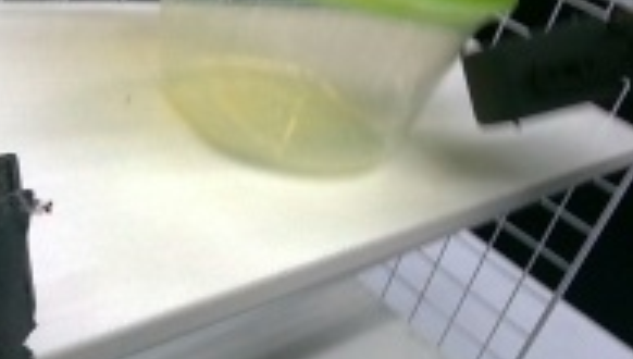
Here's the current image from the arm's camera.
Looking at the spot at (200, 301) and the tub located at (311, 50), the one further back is the tub located at (311, 50).
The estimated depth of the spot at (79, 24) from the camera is 25.0 centimeters.
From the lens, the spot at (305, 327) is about 42.9 centimeters away.
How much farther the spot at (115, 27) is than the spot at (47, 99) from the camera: 5.9 centimeters.
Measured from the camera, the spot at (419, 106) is 21.0 centimeters away.
